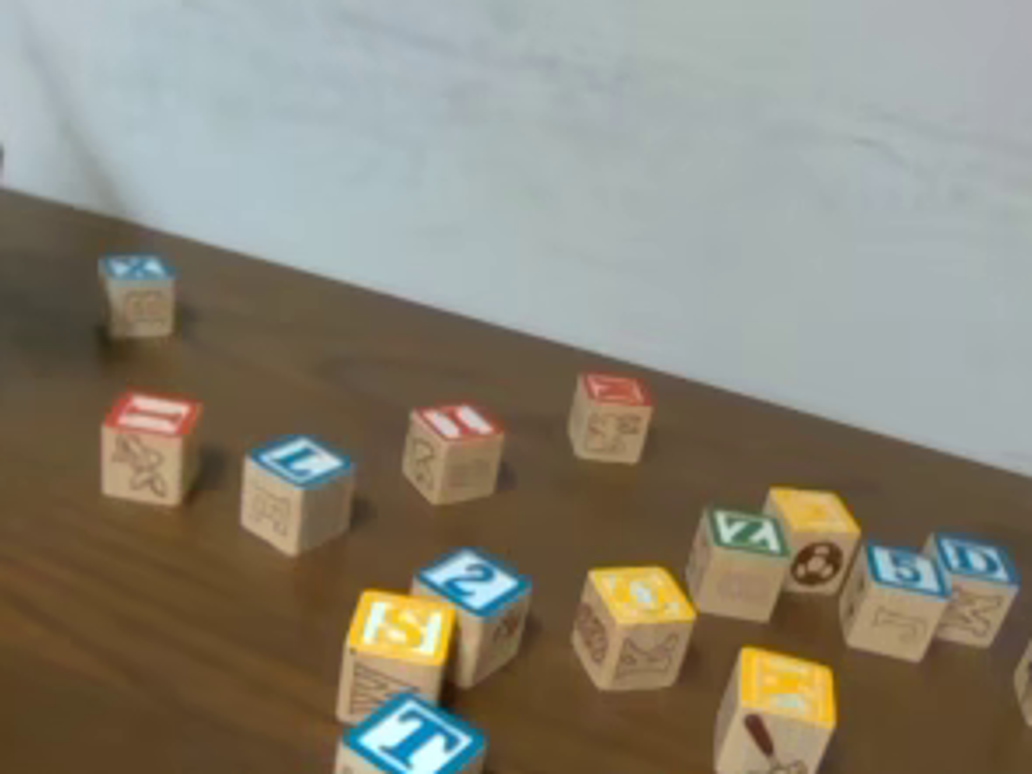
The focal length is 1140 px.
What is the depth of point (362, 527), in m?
0.445
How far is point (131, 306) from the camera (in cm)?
53.9
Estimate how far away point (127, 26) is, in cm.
62.5
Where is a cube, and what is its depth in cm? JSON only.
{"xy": [467, 579], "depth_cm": 37.3}
